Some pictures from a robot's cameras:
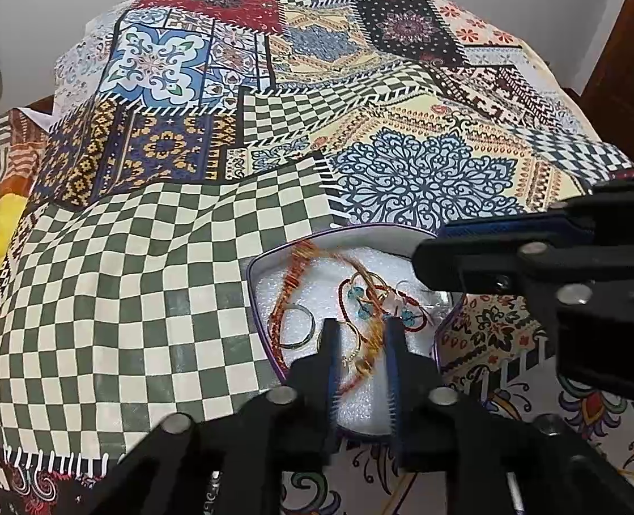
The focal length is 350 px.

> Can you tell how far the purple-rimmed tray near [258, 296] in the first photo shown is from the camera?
15.7 centimetres
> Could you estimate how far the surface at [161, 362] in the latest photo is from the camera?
16.5 centimetres
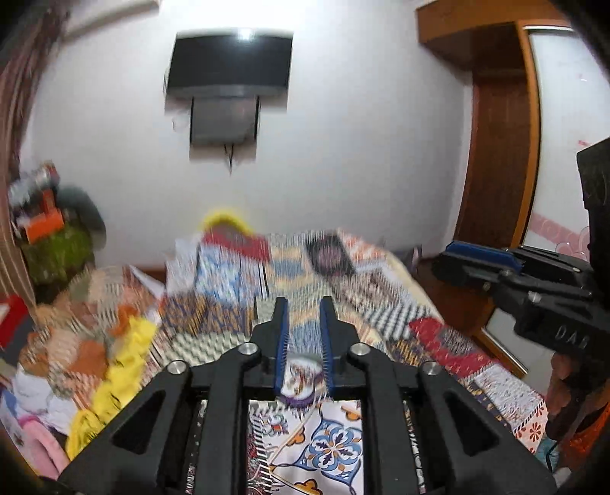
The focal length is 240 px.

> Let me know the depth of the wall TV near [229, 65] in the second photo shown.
100.6 centimetres
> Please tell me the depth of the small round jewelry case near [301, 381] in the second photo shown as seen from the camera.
33.4 centimetres
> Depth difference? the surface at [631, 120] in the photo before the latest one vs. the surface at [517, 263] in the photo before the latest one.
106.9 centimetres
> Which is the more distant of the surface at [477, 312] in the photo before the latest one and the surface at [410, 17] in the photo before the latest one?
the surface at [410, 17] in the photo before the latest one
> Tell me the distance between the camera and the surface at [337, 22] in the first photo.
51.1 centimetres
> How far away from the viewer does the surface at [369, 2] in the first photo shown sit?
52.7 centimetres
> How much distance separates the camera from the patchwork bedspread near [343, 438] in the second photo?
22.6 centimetres
